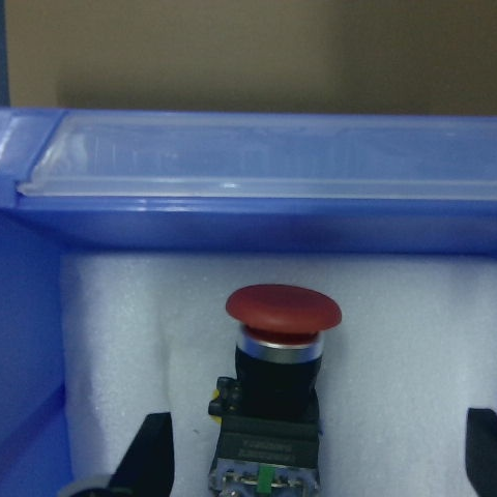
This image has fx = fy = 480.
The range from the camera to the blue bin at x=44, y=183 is 14 cm.
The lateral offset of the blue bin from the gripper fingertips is 8 cm left.
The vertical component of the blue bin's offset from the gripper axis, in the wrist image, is 8 cm up.
